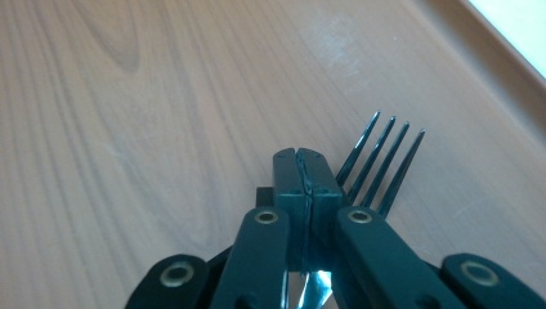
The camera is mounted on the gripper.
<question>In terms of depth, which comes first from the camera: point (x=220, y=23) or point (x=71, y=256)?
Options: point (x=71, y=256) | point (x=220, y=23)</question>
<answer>point (x=71, y=256)</answer>
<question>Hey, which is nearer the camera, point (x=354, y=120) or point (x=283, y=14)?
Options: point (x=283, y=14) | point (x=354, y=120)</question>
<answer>point (x=354, y=120)</answer>
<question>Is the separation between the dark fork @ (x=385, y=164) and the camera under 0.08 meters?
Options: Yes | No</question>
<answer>No</answer>
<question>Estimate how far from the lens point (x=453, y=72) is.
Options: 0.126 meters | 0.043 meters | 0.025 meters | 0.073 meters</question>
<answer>0.126 meters</answer>
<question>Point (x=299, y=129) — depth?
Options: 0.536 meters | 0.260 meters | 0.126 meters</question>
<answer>0.126 meters</answer>
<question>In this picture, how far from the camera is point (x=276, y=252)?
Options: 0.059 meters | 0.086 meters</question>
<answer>0.059 meters</answer>
